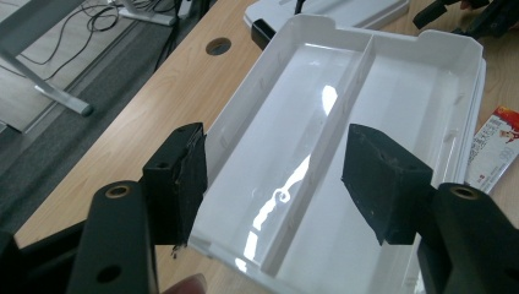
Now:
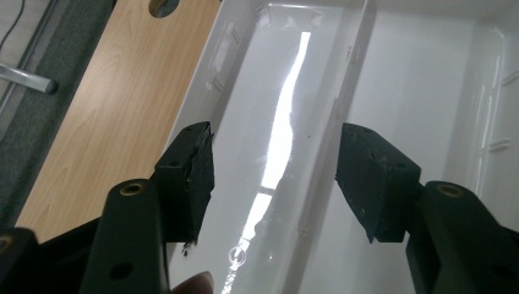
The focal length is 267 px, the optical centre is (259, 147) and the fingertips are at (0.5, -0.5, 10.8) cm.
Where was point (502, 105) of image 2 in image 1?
[452, 115]
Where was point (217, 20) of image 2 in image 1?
[268, 46]
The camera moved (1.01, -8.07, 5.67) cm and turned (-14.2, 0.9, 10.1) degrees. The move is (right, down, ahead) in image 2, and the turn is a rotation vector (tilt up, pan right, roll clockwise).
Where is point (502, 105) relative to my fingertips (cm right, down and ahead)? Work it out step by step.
Same point in image 1: (452, 115)
Lens distortion: small
Without the rotation = (452, 115) rotated by (14.2, -0.9, -10.1) degrees = (446, 9)
Shift in y = 9 - 105 = -96 px
Pixels from centre = 9 - 147 = -138 px
Depth = (focal length * move down - pixels from centre * move ahead) / shift = (267 * (-8.07) - (-138) * 5.67) / (-96) = (-2154.69 - (-782.46)) / (-96) = -1372.23 / (-96) = 14.3 cm
Right of the camera ~ 13.2 cm
Down from the camera ~ -2.2 cm
From the fingertips = (right, down, depth) - fingertips = (13.2, -2.2, 14.3) - (0.5, -0.5, 10.8) = (12.7, -1.7, 3.5) cm
If I closed now, would that point be between the fingertips? no
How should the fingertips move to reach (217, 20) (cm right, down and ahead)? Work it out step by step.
Same point in image 1: (268, 46)
Lens distortion: small
Without the rotation = (268, 46) rotated by (14.2, -0.9, -10.1) degrees = (238, -39)
Shift in y = -39 - 20 = -59 px
Pixels from centre = -39 - 147 = -186 px
Depth = (focal length * move down - pixels from centre * move ahead) / shift = (267 * (-8.07) - (-186) * 5.67) / (-59) = (-2154.69 - (-1054.62)) / (-59) = -1100.07 / (-59) = 18.6 cm
Right of the camera = (x - centre x) * depth / focal length = (217 - 259) * 18.6 / 267 = -2.9 cm
Down from the camera = (y - centre y) * depth / focal length = (20 - 147) * 18.6 / 267 = -8.8 cm
From the fingertips = (right, down, depth) - fingertips = (-2.9, -8.8, 18.6) - (0.5, -0.5, 10.8) = (-3.4, -8.3, 7.8) cm
If I closed now, would that point be between the fingertips? no
